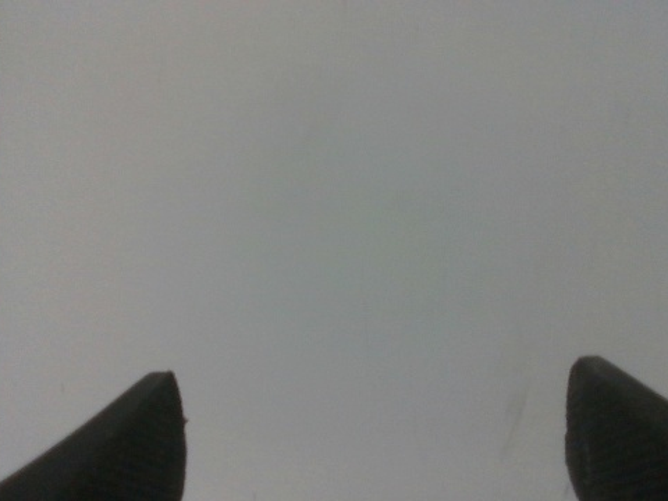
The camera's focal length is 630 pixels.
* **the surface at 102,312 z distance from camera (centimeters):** 31.1
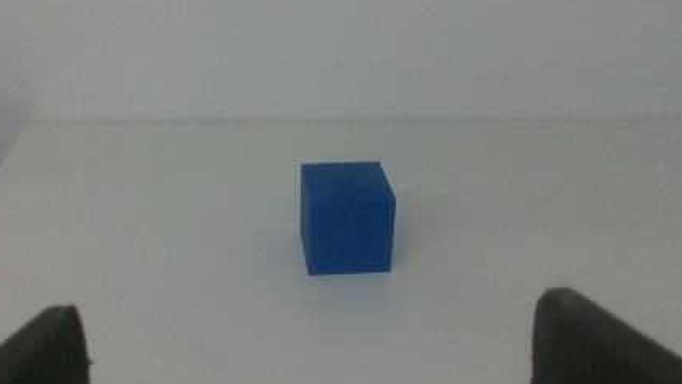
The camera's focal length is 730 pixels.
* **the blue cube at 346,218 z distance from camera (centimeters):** 41.7
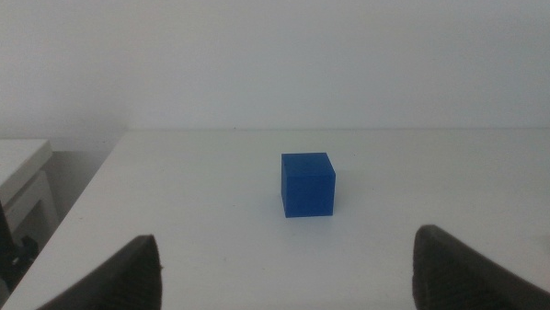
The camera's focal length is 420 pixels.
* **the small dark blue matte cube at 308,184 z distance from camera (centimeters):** 41.6
